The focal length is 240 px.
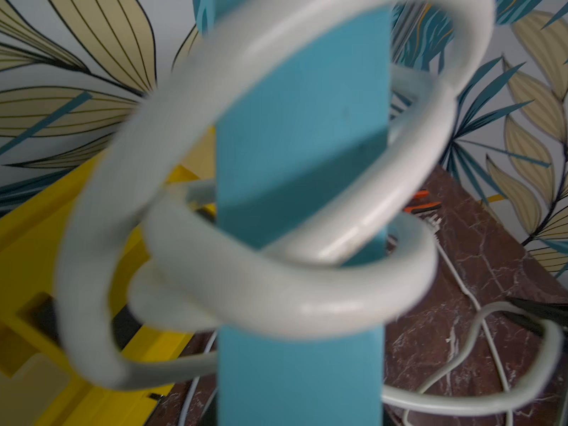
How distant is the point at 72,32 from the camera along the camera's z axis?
260 millimetres

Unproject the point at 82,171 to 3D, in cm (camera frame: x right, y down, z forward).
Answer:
(-17.7, -3.4, 21.9)

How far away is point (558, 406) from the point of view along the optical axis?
396 mm

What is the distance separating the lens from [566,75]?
424 mm

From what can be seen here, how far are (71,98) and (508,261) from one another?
84.2 cm

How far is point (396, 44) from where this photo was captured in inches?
24.39

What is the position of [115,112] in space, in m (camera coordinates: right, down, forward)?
(-0.235, -0.132, 0.344)

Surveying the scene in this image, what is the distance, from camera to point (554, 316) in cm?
16.7

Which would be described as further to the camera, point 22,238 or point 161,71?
point 161,71

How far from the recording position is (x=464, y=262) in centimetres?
49.8

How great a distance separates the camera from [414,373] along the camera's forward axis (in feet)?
1.220

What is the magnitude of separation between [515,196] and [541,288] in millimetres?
204

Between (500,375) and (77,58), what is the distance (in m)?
0.753

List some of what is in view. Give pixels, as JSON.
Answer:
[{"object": "strip", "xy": [301, 148]}]

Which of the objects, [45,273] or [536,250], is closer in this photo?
[45,273]

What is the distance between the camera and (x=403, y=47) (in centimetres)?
62.2

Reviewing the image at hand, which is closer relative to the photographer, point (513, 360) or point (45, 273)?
point (45, 273)

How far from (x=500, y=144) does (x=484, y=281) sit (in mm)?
310
